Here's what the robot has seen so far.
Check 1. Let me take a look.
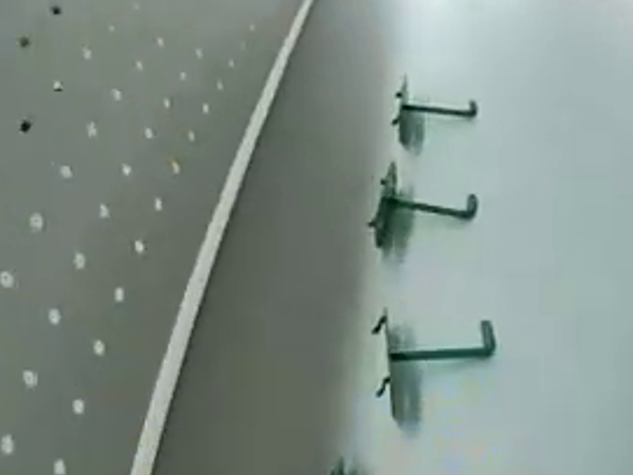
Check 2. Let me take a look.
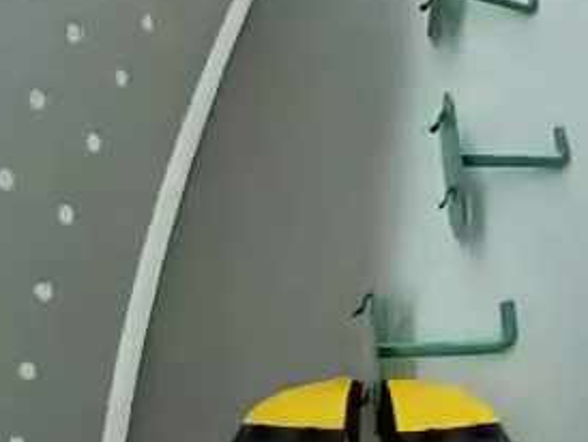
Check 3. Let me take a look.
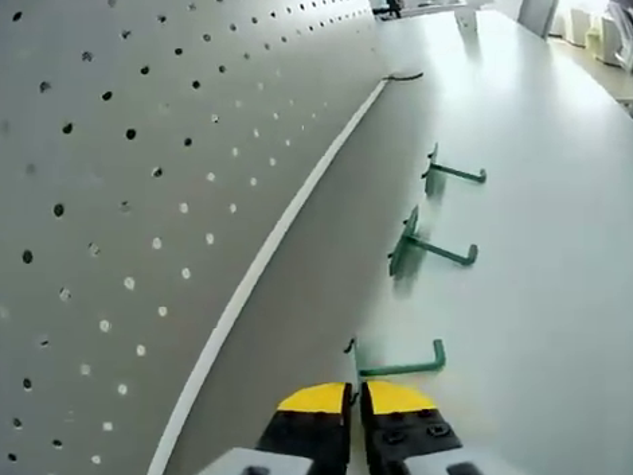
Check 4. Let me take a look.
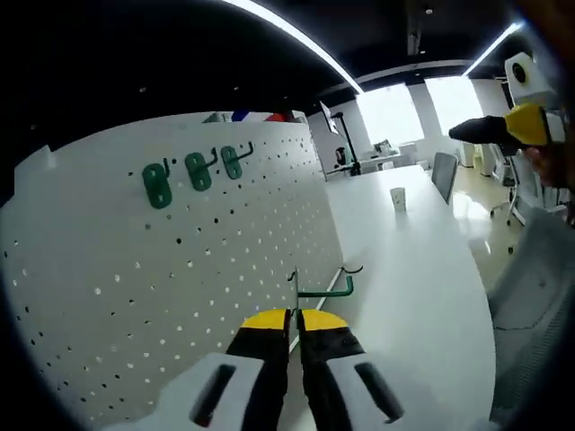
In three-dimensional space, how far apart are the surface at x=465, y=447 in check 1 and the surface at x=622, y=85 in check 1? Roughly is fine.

217 mm.

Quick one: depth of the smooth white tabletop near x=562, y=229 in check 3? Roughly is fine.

123 mm.

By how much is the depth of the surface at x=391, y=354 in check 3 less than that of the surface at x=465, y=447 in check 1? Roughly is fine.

30 mm.

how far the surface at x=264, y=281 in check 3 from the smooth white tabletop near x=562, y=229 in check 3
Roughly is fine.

199 mm.

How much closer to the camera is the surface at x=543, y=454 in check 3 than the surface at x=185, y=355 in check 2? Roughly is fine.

97 mm.

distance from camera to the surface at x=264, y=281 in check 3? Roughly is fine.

194 mm.

